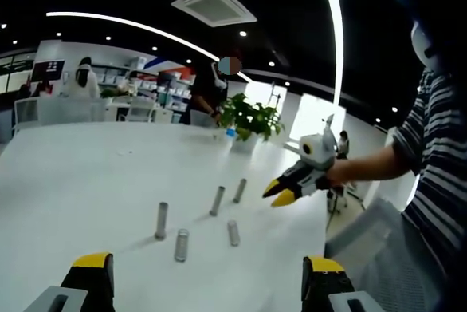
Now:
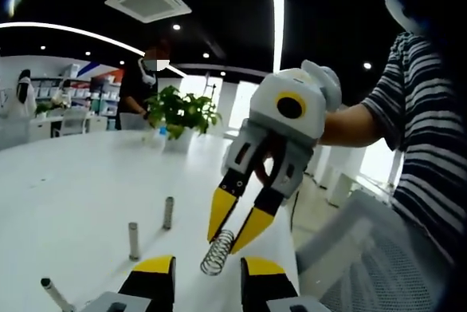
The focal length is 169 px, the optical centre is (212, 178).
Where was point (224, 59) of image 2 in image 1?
[288, 69]
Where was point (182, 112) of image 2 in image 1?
[250, 119]
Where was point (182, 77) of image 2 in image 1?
[247, 82]
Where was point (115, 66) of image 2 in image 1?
[182, 64]
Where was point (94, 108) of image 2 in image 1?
[160, 100]
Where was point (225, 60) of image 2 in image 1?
[290, 70]
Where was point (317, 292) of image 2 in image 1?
hidden
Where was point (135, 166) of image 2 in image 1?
[208, 157]
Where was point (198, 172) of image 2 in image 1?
[260, 171]
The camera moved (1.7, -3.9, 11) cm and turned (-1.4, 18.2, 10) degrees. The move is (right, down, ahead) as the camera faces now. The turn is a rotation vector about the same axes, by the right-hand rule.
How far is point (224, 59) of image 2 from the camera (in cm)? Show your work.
Same point in image 1: (288, 69)
Lens distortion: too large to triangulate
Estimated depth ≈ 393.2 cm
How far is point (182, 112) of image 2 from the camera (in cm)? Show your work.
Same point in image 1: (250, 119)
Lens distortion: small
Without the rotation = (250, 119) rotated by (1.4, -18.2, -10) degrees = (185, 114)
Parallax in x = 185 - 182 = 3 px, too small to triangulate
Estimated depth ≈ 78.2 cm
